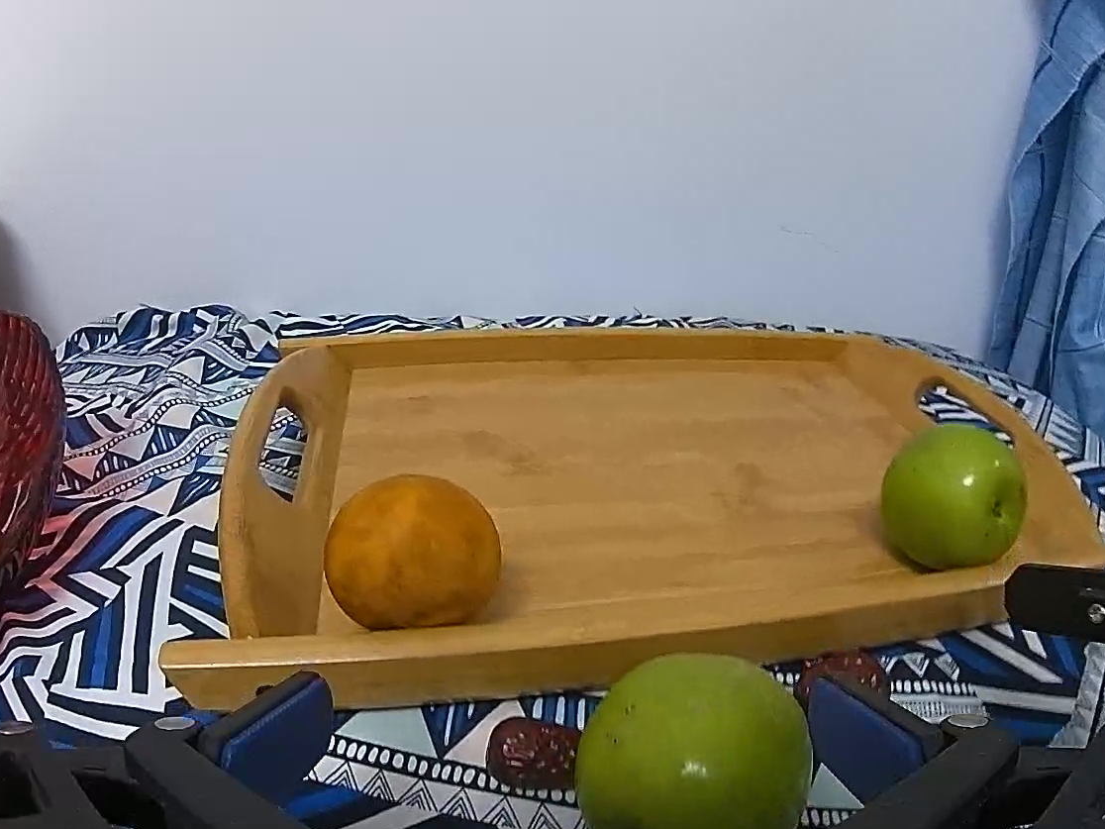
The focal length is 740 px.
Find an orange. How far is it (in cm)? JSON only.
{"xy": [411, 550], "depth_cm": 19.0}
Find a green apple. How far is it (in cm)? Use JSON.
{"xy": [955, 483], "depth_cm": 23.5}
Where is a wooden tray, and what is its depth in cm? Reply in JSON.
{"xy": [675, 487], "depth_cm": 30.6}
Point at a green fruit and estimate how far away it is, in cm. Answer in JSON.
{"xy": [691, 770], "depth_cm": 14.5}
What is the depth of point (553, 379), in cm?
39.3
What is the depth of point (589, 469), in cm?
31.5
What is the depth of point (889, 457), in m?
0.346
